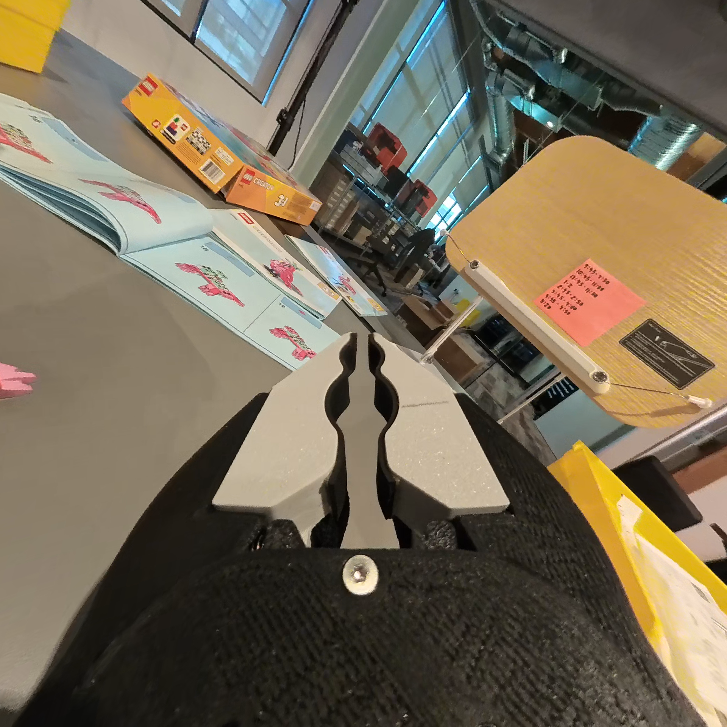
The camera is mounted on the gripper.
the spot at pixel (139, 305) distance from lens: 8.1in
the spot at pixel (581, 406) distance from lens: 155.5in
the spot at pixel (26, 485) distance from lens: 4.4in
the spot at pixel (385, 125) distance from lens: 162.7in
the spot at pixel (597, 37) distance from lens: 81.1in
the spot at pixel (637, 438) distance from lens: 126.3in
